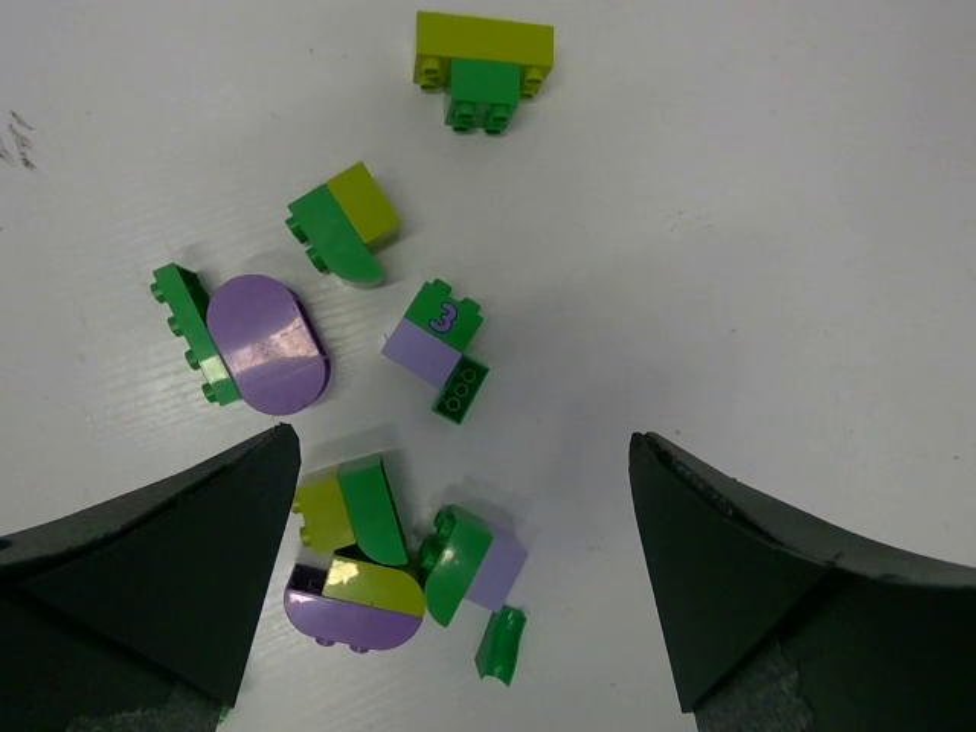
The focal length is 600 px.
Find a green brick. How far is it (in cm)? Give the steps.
Position in the image: (449, 319)
Edges: (418, 295), (476, 332)
Apparent size = √((476 - 418)² + (332 - 295)²) = 69 px
Actual size ≈ 3.1 cm
Distance = focal length · actual size / apparent size = 600 · 3.1 / 69 = 27.0 cm
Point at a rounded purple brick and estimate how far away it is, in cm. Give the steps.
Position in the image: (263, 334)
Edges: (235, 277), (301, 410)
Apparent size = √((301 - 235)² + (410 - 277)²) = 148 px
Actual size ≈ 6.3 cm
Distance = focal length · actual size / apparent size = 600 · 6.3 / 148 = 25.5 cm
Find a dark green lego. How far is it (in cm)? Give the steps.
Position in the image: (177, 288)
Edges: (165, 265), (233, 400)
Apparent size = √((233 - 165)² + (400 - 265)²) = 151 px
Actual size ≈ 6.3 cm
Distance = focal length · actual size / apparent size = 600 · 6.3 / 151 = 25.0 cm
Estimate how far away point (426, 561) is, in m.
0.28
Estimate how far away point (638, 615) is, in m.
0.32
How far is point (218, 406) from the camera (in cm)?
28.4
